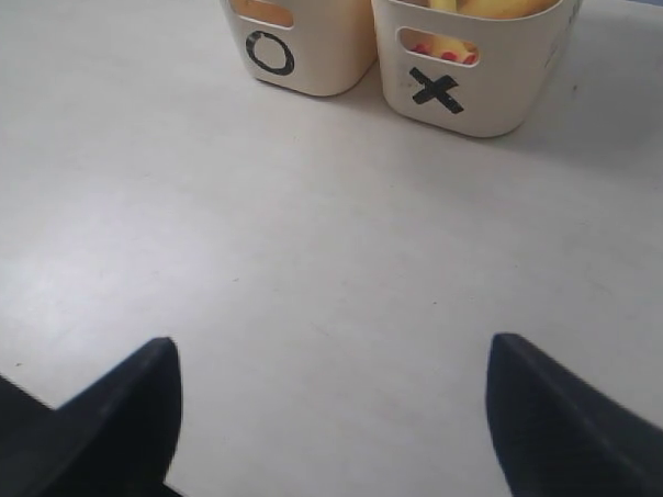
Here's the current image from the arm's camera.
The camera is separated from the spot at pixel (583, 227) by 47.7 centimetres.
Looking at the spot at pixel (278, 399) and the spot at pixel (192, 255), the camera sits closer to the spot at pixel (278, 399).
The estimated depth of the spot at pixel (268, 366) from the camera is 43.9 centimetres.
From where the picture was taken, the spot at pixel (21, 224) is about 55.4 centimetres away.
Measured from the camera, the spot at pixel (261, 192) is 54.1 centimetres away.
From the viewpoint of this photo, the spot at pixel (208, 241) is 51.4 centimetres away.
